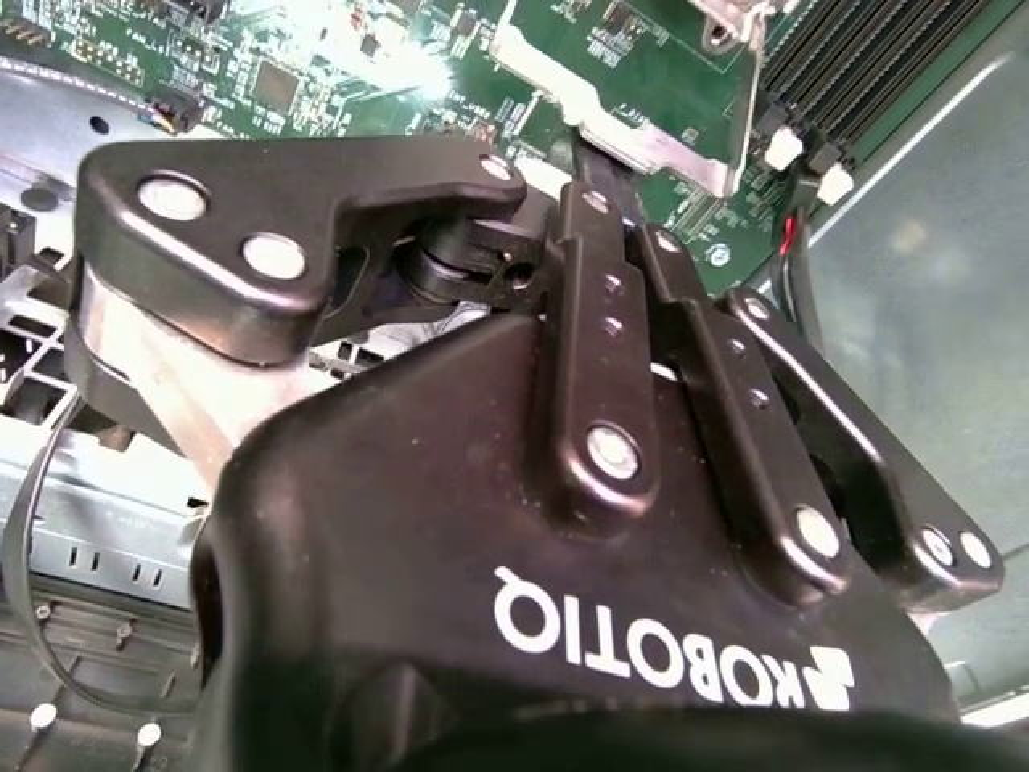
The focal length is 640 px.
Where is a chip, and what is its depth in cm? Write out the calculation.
Position in the image: (277, 87)
Edge pixels: (257, 79), (294, 97)
Size in the image = sqrt((294 - 257)**2 + (97 - 79)**2) = 41 px
Physical size ~ 1.1 cm
Depth = focal length * physical size / size in the image = 640 * 1.1 / 41 = 17.2 cm
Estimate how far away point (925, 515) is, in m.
0.088
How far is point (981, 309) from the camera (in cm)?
14.5
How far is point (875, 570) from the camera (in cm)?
8.6
